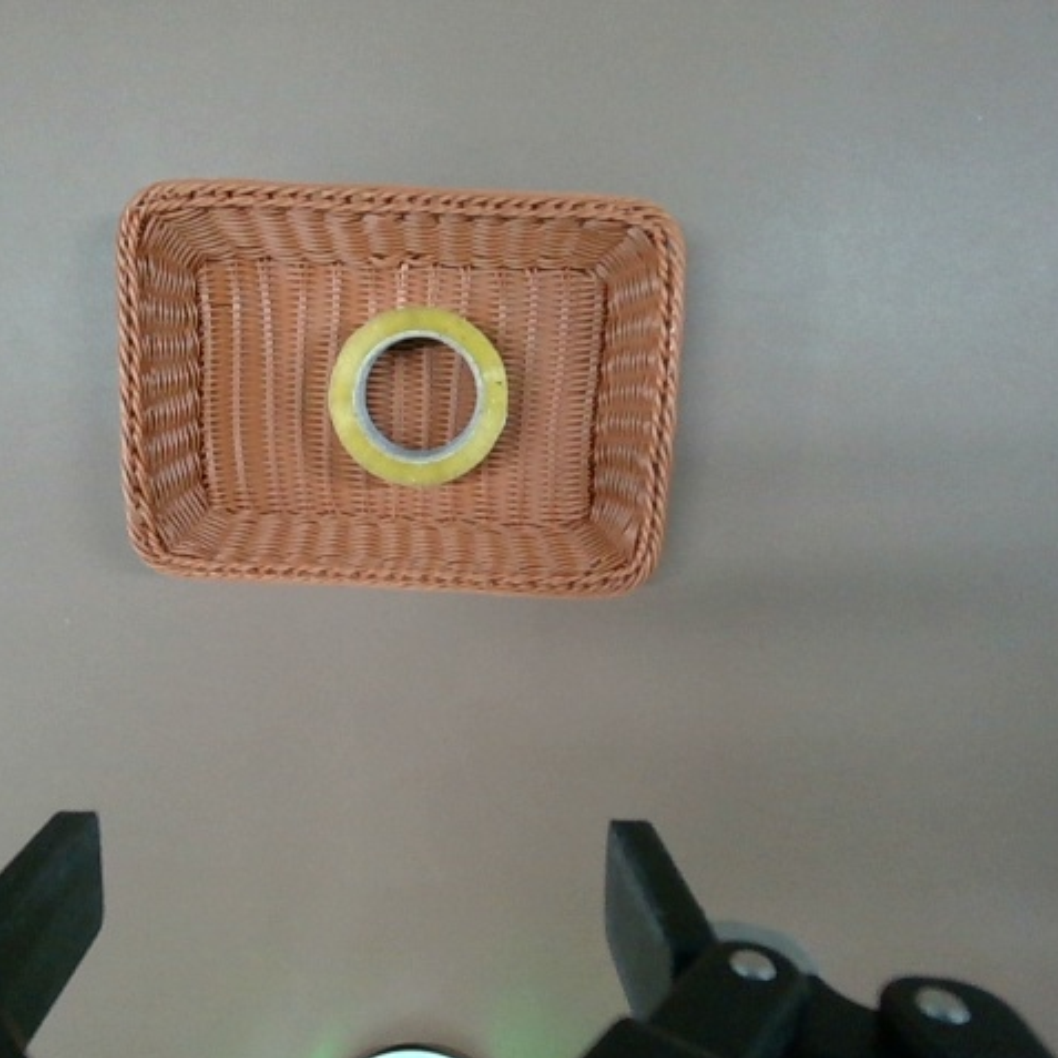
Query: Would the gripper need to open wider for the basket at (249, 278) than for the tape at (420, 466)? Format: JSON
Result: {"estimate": "yes"}
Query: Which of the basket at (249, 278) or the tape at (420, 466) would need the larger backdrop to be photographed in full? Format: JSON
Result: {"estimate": "the basket"}
